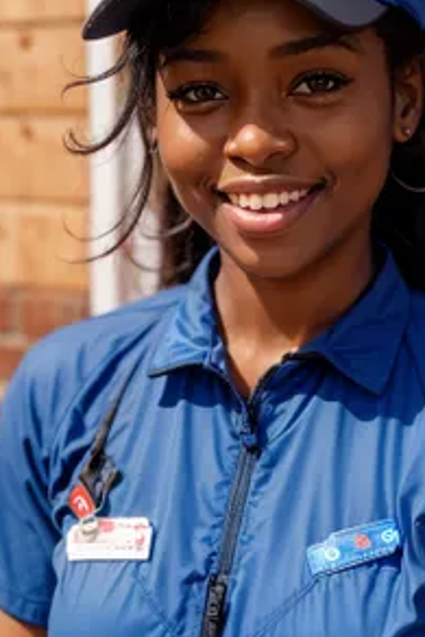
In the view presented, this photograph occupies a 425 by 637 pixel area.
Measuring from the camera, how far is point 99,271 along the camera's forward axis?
14.0ft

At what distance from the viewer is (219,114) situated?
185 centimetres

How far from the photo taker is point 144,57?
1956mm

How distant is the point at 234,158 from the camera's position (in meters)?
1.84

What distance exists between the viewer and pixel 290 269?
73.8 inches

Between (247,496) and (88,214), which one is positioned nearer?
(247,496)

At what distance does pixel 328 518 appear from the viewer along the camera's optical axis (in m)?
1.74

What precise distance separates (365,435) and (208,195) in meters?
0.31

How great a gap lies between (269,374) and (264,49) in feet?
1.09

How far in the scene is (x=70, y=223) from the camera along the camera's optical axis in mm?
4290

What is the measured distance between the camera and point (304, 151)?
1812 mm

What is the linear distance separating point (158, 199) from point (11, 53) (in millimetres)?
2283

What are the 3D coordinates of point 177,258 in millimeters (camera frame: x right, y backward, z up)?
(-43, -2221, 73)

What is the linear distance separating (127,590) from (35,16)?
2719 millimetres

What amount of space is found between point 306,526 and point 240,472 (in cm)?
11

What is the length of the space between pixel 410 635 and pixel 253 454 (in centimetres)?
27

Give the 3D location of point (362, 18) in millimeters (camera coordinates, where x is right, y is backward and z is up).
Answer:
(144, -1760, 286)

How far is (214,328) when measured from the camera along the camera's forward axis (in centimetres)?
196

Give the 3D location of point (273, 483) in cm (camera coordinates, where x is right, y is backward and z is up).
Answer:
(6, -180, -17)

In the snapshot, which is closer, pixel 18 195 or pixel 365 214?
pixel 365 214

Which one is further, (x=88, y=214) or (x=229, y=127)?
(x=88, y=214)
